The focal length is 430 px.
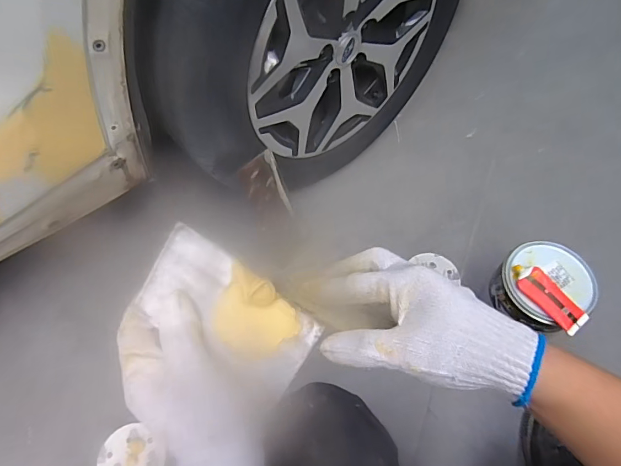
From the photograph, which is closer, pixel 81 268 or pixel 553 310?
pixel 553 310

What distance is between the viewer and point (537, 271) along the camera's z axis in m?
0.75

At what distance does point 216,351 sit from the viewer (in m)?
0.31

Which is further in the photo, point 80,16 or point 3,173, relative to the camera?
point 3,173

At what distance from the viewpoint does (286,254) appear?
0.92 metres

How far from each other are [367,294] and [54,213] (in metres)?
0.53

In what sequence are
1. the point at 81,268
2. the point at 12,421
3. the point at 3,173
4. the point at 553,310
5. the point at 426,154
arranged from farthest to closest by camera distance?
the point at 426,154, the point at 81,268, the point at 12,421, the point at 553,310, the point at 3,173

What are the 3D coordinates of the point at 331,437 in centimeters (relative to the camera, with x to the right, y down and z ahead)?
(2.7, 25.7, 54.2)

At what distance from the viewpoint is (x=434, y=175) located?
1112mm

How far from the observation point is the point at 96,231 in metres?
0.98

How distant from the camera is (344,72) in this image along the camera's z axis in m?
0.86

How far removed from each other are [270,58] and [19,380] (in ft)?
2.66

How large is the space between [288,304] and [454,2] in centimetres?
91.1

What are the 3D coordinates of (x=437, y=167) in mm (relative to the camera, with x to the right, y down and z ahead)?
(326, -170, 1109)

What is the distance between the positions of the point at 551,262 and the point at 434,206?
0.36 meters

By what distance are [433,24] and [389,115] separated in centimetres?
23.1

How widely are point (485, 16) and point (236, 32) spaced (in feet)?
4.11

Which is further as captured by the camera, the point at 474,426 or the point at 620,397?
the point at 474,426

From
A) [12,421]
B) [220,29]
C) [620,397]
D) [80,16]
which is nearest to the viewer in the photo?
[620,397]

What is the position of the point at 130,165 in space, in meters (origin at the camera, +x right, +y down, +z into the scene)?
(-0.275, -0.103, 0.660)

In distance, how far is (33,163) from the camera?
521mm

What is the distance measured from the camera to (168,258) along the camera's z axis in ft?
1.09

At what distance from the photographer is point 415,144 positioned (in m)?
1.15
